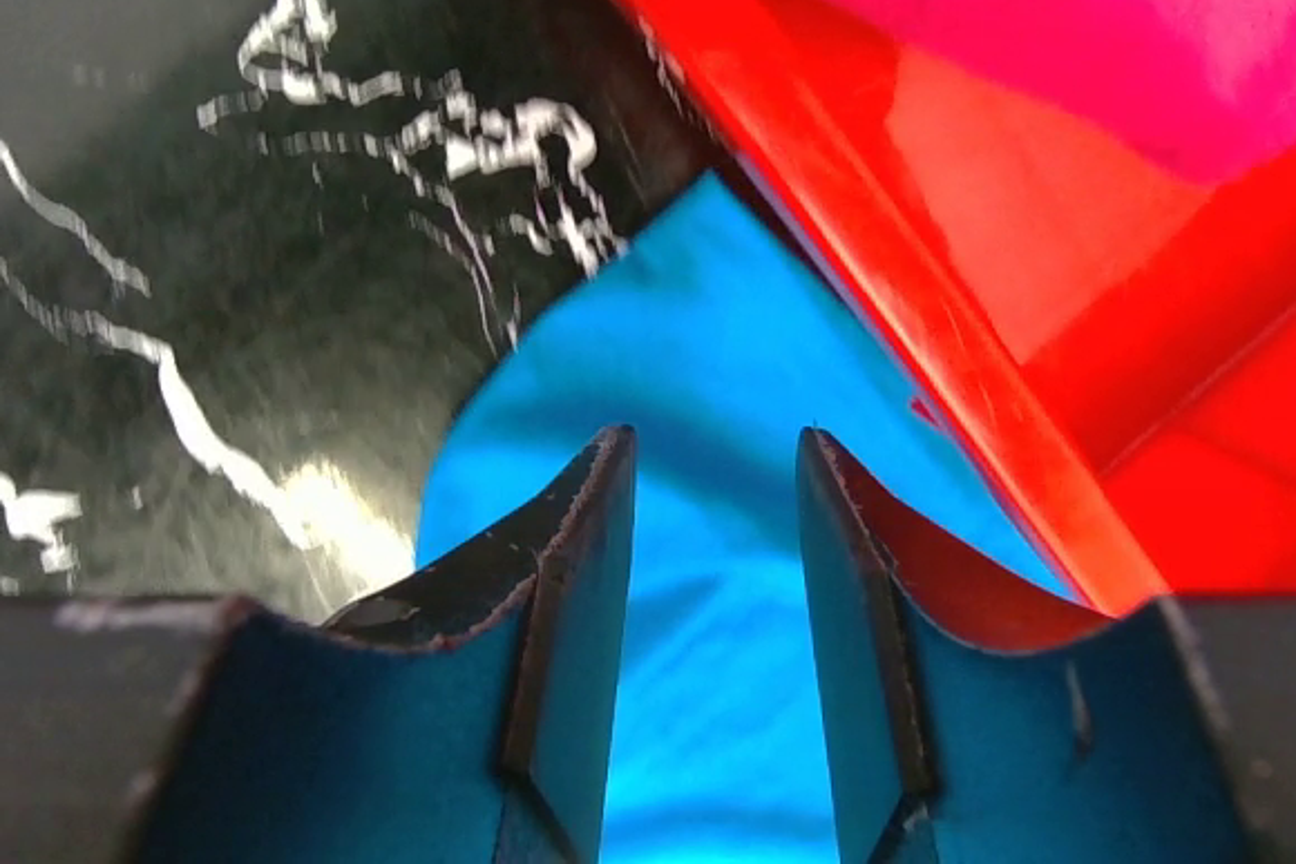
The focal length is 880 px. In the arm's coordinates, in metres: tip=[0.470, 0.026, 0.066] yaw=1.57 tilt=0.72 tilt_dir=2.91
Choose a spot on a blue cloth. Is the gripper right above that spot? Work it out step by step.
Blue cloth: at (707, 340)
Spot straight below the gripper: (671, 384)
Error right in the picture ≈ 0.008 m
Error up in the picture ≈ 0.010 m
Picture right, in the arm's axes = (cos(yaw), sin(yaw)) = (cos(1.57), sin(1.57)) = (0.001, 1.000)
Picture up, in the arm's axes = (-sin(yaw), cos(yaw)) = (-1.000, 0.001)
Move = error right × picture right + error up × picture up = 0.008 × (0.001, 1.000) + 0.010 × (-1.000, 0.001) = (-0.010, 0.008) m
Target = tip + move = (0.470, 0.026) + (-0.010, 0.008) = (0.460, 0.034) m
Length of the move = √((-0.010)² + 0.008²) = 0.013 m
Lined up (within 0.02 m)? 0.013 < 0.02, so yes
